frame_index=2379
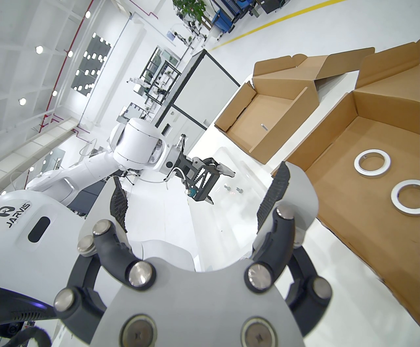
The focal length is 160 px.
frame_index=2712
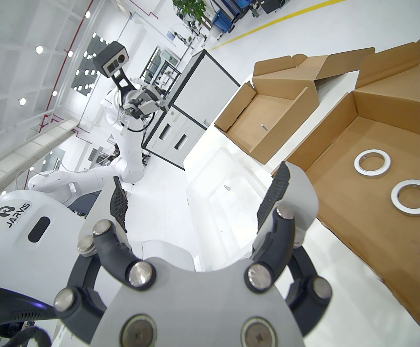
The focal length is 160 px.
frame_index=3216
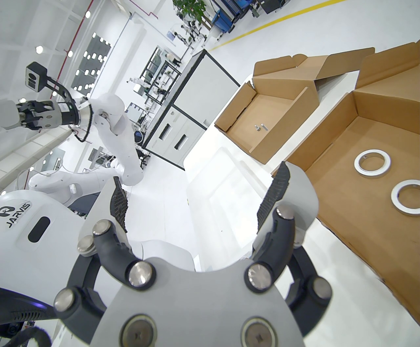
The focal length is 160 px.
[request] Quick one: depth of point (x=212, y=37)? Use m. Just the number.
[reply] 4.52
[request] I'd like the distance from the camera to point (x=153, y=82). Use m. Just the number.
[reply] 4.29
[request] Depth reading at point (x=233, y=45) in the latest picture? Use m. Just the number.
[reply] 3.60
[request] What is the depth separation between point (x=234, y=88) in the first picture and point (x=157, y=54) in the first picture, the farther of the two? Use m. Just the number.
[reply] 3.59
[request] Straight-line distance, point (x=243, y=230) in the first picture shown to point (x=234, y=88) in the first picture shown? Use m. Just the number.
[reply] 0.98
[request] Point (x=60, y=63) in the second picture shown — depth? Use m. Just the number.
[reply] 4.19
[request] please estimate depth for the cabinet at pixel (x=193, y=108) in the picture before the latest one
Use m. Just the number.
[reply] 1.09
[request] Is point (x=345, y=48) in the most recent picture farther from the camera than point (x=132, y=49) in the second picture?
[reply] No
